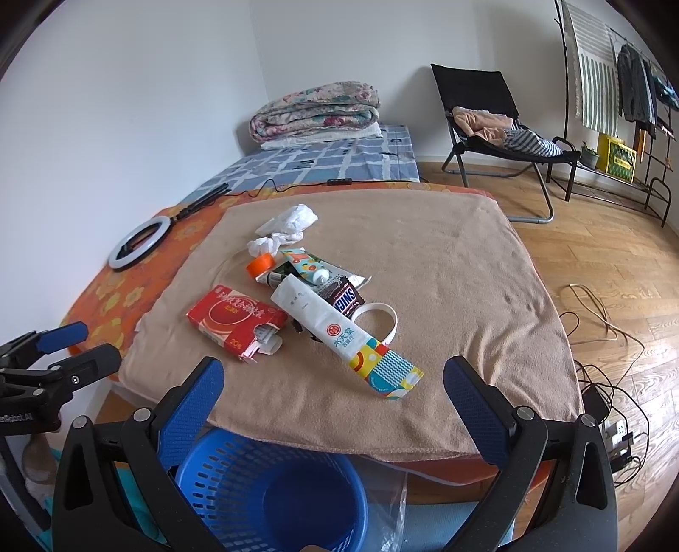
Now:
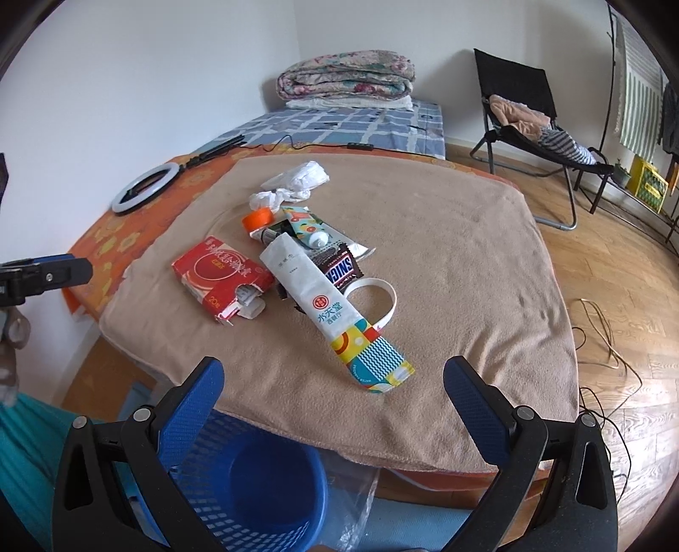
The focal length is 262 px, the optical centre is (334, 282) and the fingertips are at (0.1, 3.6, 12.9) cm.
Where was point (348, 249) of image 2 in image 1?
[348, 281]
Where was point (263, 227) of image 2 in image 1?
[267, 271]
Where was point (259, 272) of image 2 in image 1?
[272, 312]
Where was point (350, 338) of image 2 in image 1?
[364, 356]
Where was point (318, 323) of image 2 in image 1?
[334, 348]
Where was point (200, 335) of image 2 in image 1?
[227, 375]
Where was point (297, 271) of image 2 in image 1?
[308, 307]
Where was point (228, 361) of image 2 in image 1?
[258, 394]
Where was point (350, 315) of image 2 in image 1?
[361, 337]
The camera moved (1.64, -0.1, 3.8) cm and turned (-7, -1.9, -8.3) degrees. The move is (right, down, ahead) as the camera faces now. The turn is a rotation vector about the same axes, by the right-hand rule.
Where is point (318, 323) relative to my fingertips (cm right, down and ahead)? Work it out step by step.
Same point in image 1: (334, 348)
Lens distortion: small
Without the rotation = (334, 348) rotated by (7, 1.9, 8.3) degrees = (336, 315)
Shift in x = 336 − 318 = 18 px
Pixels from centre = 336 − 334 = 2 px
Depth = (focal length × move right − pixels from centre × move ahead) / shift = (262 × 1.64 − 2 × 3.8) / 18 = (429.68 − 7.6) / 18 = 422.08 / 18 = 23.4 cm
Right of the camera = (x − centre x) × depth / focal length = (318 − 334) × 23.4 / 262 = -1.4 cm
Down from the camera = (y − centre y) × depth / focal length = (323 − 282) × 23.4 / 262 = 3.7 cm
From the fingertips = (right, down, depth) − fingertips = (-1.4, 3.7, 23.4) − (0.1, 3.6, 12.9) = (-1.5, 0.1, 10.5) cm
Would the fingertips close on that exact spot? no
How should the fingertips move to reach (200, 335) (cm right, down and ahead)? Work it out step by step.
Same point in image 1: (227, 375)
Lens distortion: noticeable, but triangulation still works here
Without the rotation = (227, 375) rotated by (7, 1.9, 8.3) degrees = (231, 325)
Shift in x = 231 − 200 = 31 px
Pixels from centre = 231 − 334 = -103 px
Depth = (focal length × move right − pixels from centre × move ahead) / shift = (262 × 1.64 − (-103) × 3.8) / 31 = (429.68 − (-391.4)) / 31 = 821.08 / 31 = 26.5 cm
Right of the camera ≈ -15.1 cm
Down from the camera ≈ 6.0 cm
From the fingertips = (right, down, depth) − fingertips = (-15.1, 6.0, 26.5) − (0.1, 3.6, 12.9) = (-15.2, 2.4, 13.6) cm
Would the fingertips close on that exact spot? no
